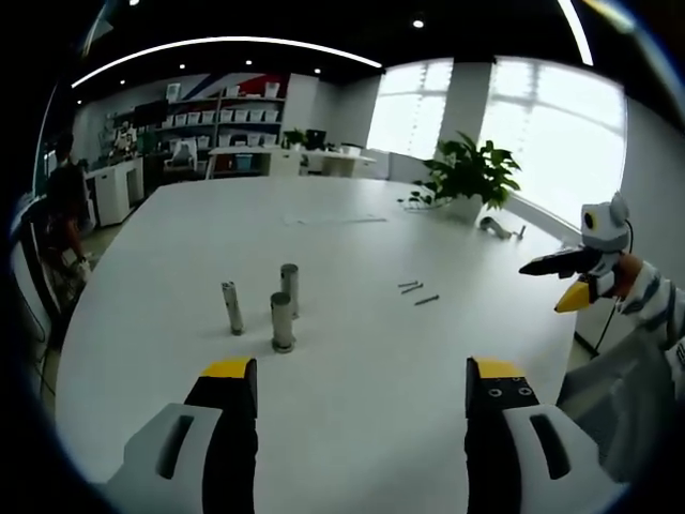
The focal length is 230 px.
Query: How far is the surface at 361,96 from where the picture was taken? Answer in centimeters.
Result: About 403.8 cm.
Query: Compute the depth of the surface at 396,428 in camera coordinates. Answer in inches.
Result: About 6.2 in.
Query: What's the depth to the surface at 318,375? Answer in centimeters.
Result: About 19.8 cm.
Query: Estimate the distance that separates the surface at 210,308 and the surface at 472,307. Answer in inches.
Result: About 15.3 in.
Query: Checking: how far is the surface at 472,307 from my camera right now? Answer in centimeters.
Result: About 33.7 cm.
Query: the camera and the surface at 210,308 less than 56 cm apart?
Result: Yep.
